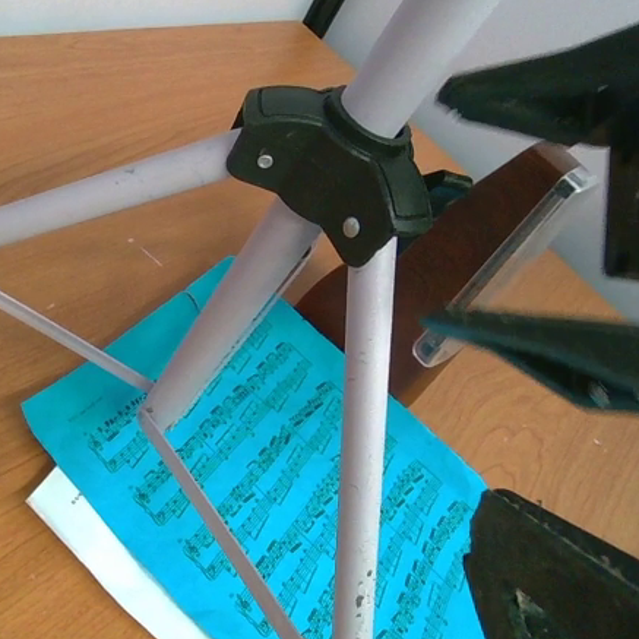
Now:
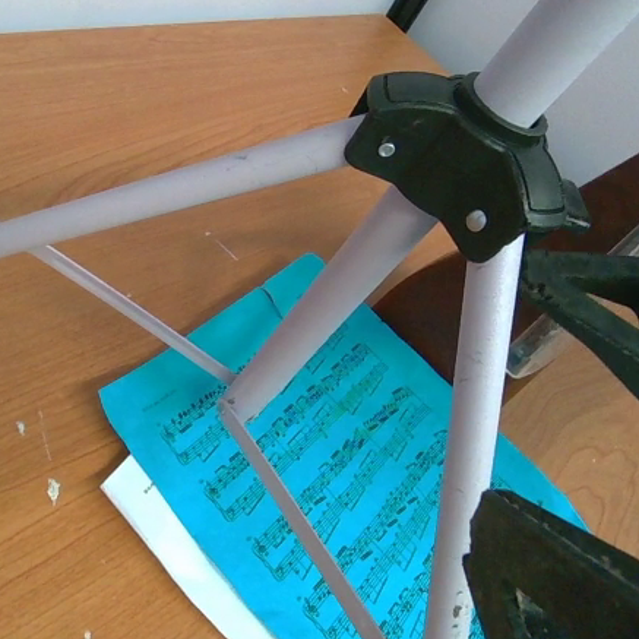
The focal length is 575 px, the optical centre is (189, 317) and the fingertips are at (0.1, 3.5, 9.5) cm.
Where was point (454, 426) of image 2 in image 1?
[347, 423]
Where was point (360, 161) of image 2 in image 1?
[242, 173]
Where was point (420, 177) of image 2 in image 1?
[298, 187]
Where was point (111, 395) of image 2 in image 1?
[35, 408]
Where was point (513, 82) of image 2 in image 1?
[375, 95]
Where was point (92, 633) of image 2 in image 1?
out of view
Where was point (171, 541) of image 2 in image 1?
[101, 550]
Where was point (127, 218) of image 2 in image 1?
[27, 233]
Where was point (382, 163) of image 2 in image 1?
[262, 174]
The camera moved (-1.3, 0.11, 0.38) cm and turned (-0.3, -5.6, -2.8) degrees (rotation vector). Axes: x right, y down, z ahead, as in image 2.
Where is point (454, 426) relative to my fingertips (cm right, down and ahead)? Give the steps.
Same point in image 1: (347, 423)
Lens distortion: small
Without the rotation = (347, 423) rotated by (0.3, 5.6, 2.8) degrees = (404, 432)
Shift in x = 404 - 454 = -50 px
Pixels from centre = 404 - 189 = 215 px
Depth = (focal length * move right - pixels from centre * move ahead) / shift = (575 * (-1.3) - 215 * 0.38) / (-50) = (-747.5 - 81.7) / (-50) = -829.2 / (-50) = 16.6 cm
Right of the camera = (x - centre x) * depth / focal length = (454 - 189) * 16.6 / 575 = 7.7 cm
Down from the camera = (y - centre y) * depth / focal length = (426 - 317) * 16.6 / 575 = 3.1 cm
From the fingertips = (right, down, depth) - fingertips = (7.7, 3.1, 16.6) - (0.1, 3.5, 9.5) = (7.6, -0.4, 7.1) cm
Between the fingers? no
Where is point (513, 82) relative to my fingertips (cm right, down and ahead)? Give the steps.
Same point in image 1: (375, 95)
Lens distortion: small
Without the rotation = (375, 95) rotated by (0.3, 5.6, 2.8) degrees = (451, 94)
Shift in x = 451 - 513 = -62 px
Pixels from centre = 451 - 189 = 262 px
Depth = (focal length * move right - pixels from centre * move ahead) / shift = (575 * (-1.3) - 262 * 0.38) / (-62) = (-747.5 - 99.56) / (-62) = -847.06 / (-62) = 13.7 cm
Right of the camera = (x - centre x) * depth / focal length = (513 - 189) * 13.7 / 575 = 7.7 cm
Down from the camera = (y - centre y) * depth / focal length = (82 - 317) * 13.7 / 575 = -5.6 cm
From the fingertips = (right, down, depth) - fingertips = (7.7, -5.6, 13.7) - (0.1, 3.5, 9.5) = (7.6, -9.1, 4.2) cm
Between the fingers? no
